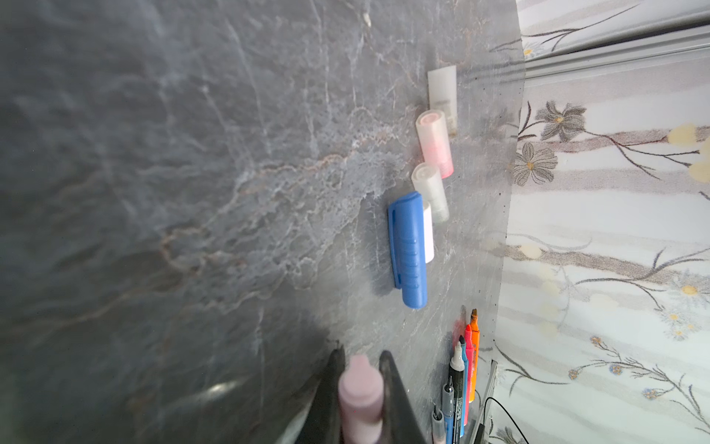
Prompt: What depth does the camera see the pale pink cap @ (x=360, y=391) at?
A: 2.7 inches B: 20.8 inches C: 5.4 inches D: 10.6 inches
Response: A: 2.7 inches

